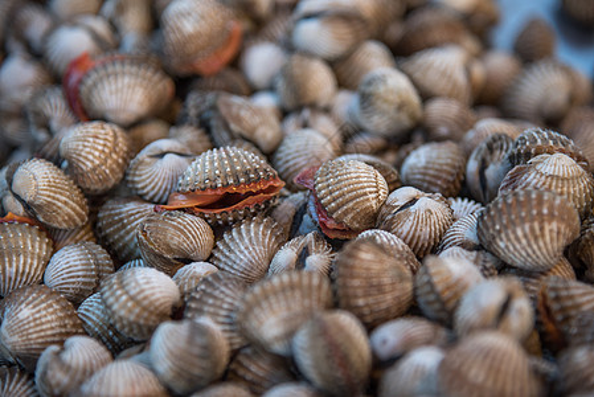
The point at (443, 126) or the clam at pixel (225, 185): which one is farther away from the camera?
the point at (443, 126)
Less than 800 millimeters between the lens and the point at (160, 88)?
yes
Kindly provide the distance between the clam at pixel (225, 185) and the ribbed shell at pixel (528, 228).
100 millimeters
